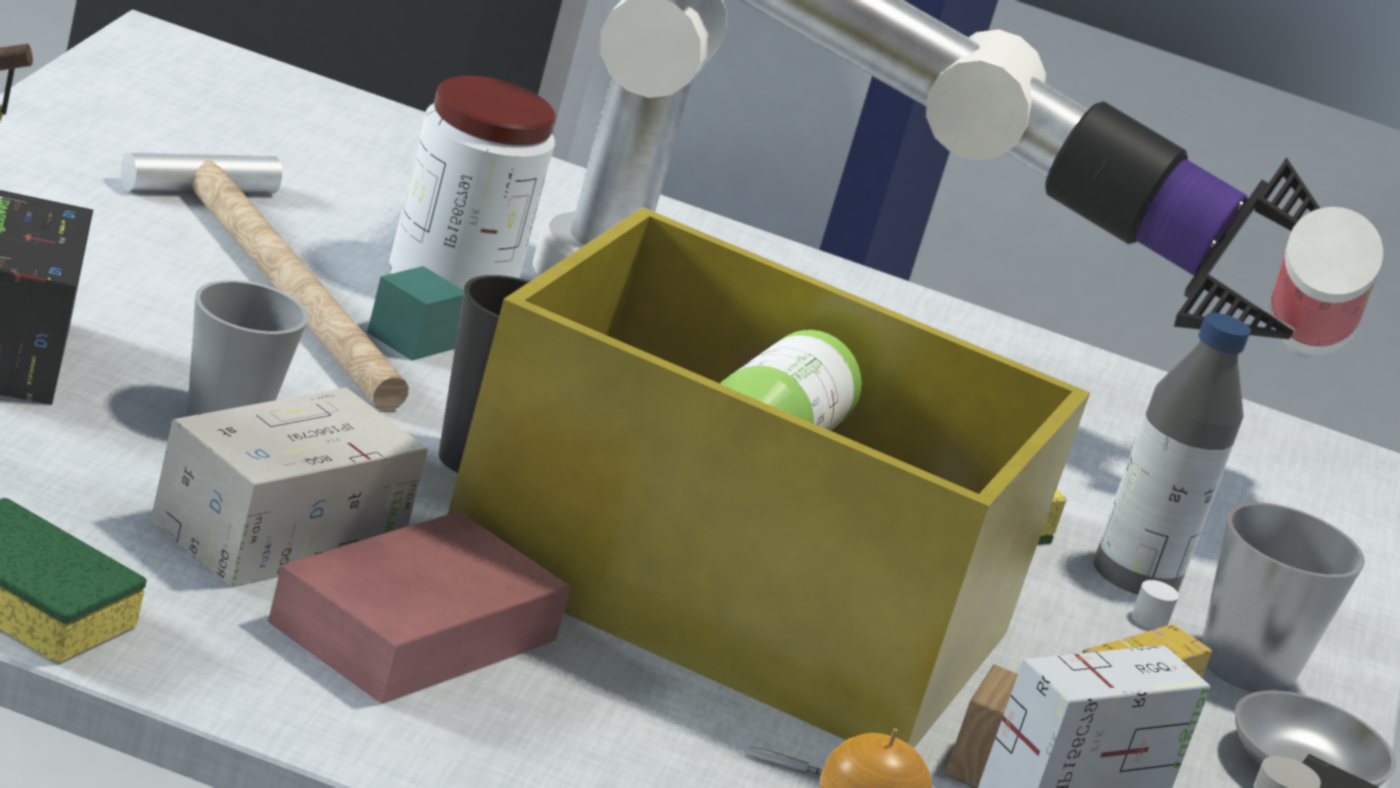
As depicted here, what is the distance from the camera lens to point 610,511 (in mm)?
1928

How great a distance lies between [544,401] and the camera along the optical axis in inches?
75.66

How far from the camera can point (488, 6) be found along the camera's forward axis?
3134 mm

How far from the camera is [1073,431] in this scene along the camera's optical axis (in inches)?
79.13

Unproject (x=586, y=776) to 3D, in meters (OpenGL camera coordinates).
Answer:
(-0.061, -0.204, -1.810)

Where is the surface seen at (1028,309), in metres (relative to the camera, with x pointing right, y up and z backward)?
(0.495, 0.127, -5.107)

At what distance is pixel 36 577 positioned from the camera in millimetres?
1785

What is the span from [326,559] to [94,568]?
5.17 inches

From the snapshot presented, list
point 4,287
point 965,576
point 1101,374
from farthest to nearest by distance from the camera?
point 1101,374, point 4,287, point 965,576

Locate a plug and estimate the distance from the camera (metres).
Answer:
(783,760), 1.868 metres

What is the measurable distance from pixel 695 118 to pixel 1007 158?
56.8 centimetres

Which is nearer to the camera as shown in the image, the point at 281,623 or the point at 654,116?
the point at 281,623

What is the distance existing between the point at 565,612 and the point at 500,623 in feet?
0.30

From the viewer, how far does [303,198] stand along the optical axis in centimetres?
239.0

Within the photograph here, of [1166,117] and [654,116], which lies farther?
[1166,117]

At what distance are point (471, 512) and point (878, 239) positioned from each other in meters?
2.35

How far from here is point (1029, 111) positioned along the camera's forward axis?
229.3 cm

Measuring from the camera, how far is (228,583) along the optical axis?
1.89 meters
